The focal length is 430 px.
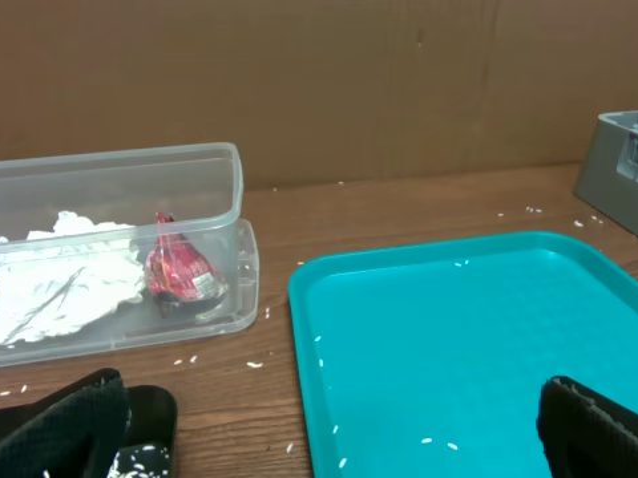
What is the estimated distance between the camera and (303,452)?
26.7cm

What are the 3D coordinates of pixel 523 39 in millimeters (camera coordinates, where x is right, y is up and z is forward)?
(268, 263, 555)

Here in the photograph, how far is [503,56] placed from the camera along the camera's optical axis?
1.846 ft

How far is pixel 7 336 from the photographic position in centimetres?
34.1

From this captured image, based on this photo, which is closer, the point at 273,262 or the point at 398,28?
the point at 273,262

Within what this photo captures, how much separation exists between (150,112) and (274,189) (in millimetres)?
185

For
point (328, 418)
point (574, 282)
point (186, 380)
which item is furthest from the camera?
point (574, 282)

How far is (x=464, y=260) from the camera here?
43.0 cm

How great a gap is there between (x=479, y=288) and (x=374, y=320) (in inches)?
4.22

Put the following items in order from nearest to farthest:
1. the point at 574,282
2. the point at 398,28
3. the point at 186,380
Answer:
the point at 186,380 < the point at 574,282 < the point at 398,28

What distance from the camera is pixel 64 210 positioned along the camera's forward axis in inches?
18.22

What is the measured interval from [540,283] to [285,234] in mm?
273

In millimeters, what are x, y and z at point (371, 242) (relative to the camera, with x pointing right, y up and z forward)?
(58, -4, 478)

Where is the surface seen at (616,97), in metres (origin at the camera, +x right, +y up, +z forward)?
(0.439, 0.209, 0.617)

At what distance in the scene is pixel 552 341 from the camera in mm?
331

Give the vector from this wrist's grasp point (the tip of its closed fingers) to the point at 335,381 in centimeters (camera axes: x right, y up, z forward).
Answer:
(1.0, -6.8, 21.4)

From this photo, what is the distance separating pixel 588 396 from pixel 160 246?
0.28m

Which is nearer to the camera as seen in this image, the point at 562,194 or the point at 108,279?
the point at 108,279

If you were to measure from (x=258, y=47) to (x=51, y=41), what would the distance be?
229 mm

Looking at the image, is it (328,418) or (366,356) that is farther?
(366,356)

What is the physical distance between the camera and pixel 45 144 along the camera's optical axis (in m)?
0.55

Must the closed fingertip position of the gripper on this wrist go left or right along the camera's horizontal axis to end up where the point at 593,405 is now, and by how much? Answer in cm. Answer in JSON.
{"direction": "right", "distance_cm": 4.7}

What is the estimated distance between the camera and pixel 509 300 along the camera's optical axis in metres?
0.38

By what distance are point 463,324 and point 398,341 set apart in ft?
0.19

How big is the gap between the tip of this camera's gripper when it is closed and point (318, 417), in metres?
0.20

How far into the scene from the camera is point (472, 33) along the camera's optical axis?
0.54 meters

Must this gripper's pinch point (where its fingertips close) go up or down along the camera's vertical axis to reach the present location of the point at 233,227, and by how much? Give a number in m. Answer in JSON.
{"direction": "up", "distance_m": 0.042}
